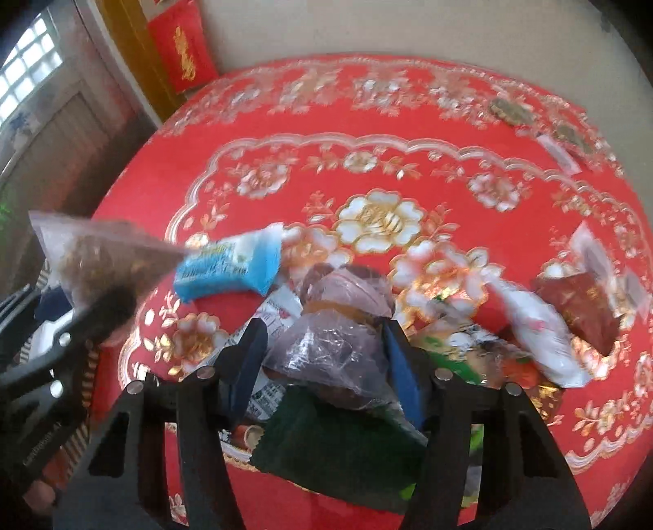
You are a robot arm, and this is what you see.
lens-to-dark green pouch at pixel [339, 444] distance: 9 centimetres
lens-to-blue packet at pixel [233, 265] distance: 15 centimetres
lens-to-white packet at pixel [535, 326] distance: 7 centimetres
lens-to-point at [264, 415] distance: 10 centimetres
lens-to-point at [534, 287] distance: 13 centimetres
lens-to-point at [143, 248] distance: 10 centimetres
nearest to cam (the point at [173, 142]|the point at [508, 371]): the point at [508, 371]
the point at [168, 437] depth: 12 centimetres
